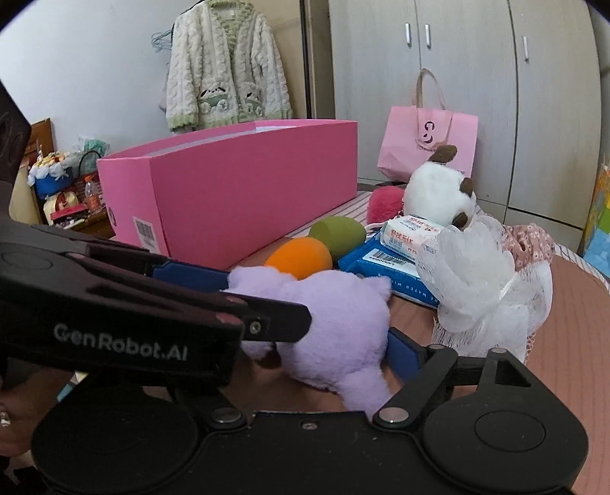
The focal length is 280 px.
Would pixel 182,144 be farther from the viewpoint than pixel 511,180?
No

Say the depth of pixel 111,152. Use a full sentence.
The z-distance from the camera to pixel 111,152 is 45.7 in.

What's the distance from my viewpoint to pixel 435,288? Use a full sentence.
Looking through the camera, pixel 435,288 is about 5.6 in away.

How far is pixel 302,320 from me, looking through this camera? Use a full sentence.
In this image, the depth of pixel 302,320 is roughly 4.9 in.

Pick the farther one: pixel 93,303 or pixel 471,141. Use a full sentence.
Between pixel 471,141 and pixel 93,303, the one that lies farther from the camera is pixel 471,141.

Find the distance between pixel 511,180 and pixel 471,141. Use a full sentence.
Going straight from pixel 511,180 to pixel 471,141 covers 9.1 in.

